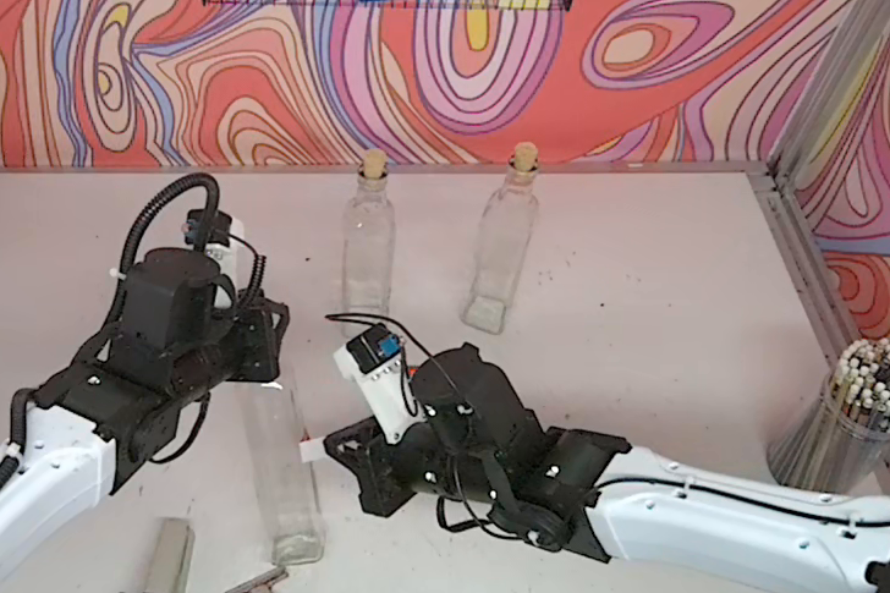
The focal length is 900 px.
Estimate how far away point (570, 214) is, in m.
1.218
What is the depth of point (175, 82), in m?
1.164
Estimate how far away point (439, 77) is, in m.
1.166
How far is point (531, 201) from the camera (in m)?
0.928
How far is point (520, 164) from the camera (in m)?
0.875
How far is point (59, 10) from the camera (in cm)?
107.5
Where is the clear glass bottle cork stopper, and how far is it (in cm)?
(368, 203), 90.2 cm
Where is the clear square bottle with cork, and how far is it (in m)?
(507, 239), 0.939 m
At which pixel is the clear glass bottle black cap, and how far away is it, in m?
(268, 427), 0.830 m
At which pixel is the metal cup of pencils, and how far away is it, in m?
(850, 432), 0.836 m
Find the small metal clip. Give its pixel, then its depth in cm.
(259, 591), 85.8 cm
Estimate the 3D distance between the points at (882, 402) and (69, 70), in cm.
96.2
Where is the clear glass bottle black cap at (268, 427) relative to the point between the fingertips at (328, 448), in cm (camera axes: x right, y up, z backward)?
-5.5, 1.8, -0.4
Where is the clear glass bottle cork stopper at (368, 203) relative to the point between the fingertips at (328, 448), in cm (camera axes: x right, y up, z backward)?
4.1, 23.0, -7.7
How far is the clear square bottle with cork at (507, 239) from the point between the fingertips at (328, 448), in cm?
29.4
